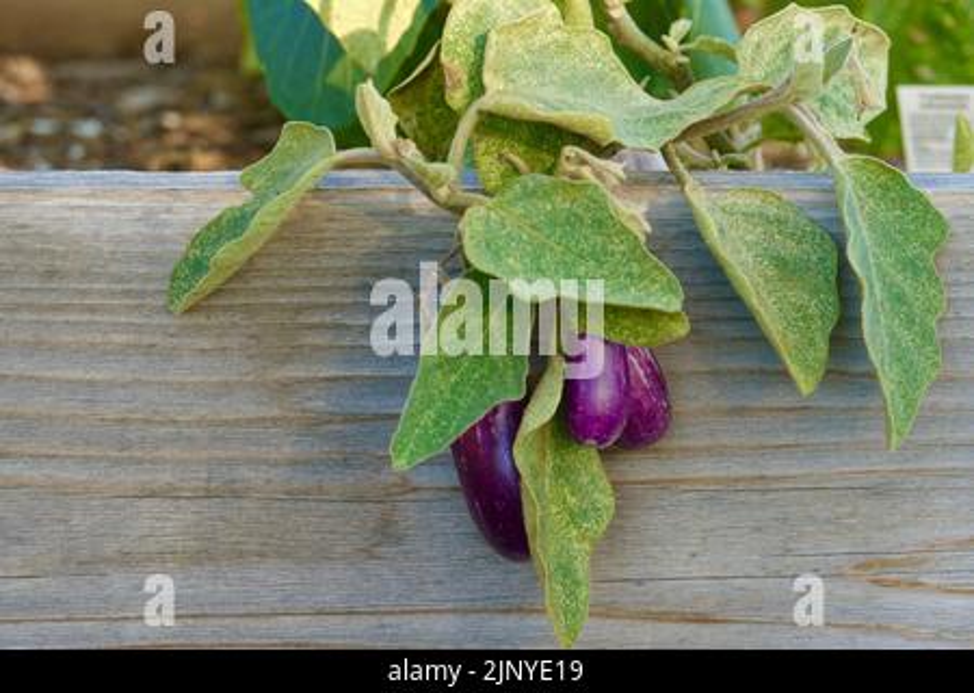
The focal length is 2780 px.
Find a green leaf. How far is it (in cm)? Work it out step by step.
Pixel: (894, 280)
Edges: (877, 161), (901, 445)
Span in the image = √((901 - 877)² + (445 - 161)²) = 285 px
True span ≈ 14.6 cm
Depth = focal length × true span / span in the image = 2780 × 14.6 / 285 = 142.4 cm
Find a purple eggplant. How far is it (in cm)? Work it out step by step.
Pixel: (494, 479)
Edges: (488, 414), (507, 557)
Span in the image = √((507 - 488)² + (557 - 414)²) = 144 px
True span ≈ 7.4 cm
Depth = focal length × true span / span in the image = 2780 × 7.4 / 144 = 142.9 cm
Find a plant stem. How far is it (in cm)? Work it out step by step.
Pixel: (410, 174)
Edges: (340, 152), (479, 204)
Span in the image = √((479 - 340)² + (204 - 152)²) = 148 px
True span ≈ 7.6 cm
Depth = focal length × true span / span in the image = 2780 × 7.6 / 148 = 142.8 cm
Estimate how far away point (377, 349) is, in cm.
147.6
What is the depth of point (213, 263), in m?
1.42
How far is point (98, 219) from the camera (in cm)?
147.9
